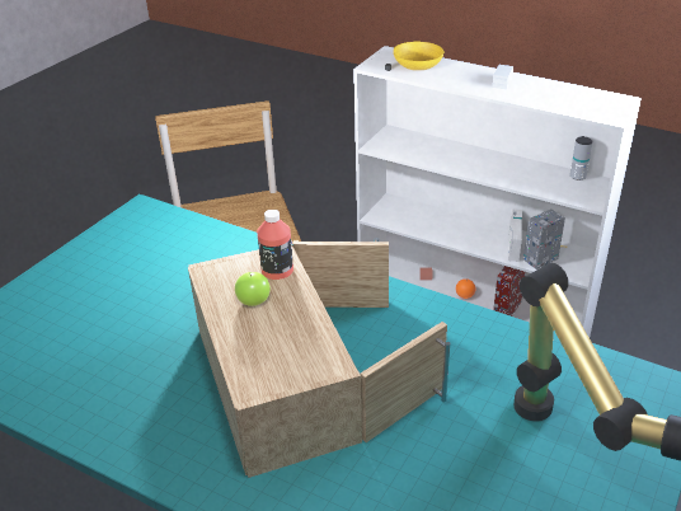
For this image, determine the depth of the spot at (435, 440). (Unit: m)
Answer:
~1.58 m
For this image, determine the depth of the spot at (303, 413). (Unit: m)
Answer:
~1.48 m
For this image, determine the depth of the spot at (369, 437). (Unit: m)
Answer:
~1.58 m
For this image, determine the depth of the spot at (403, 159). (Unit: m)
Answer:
~2.63 m
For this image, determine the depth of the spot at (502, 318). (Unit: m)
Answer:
~1.87 m
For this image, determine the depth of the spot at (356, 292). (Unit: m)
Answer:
~1.89 m
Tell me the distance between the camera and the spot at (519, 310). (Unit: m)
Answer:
~2.87 m
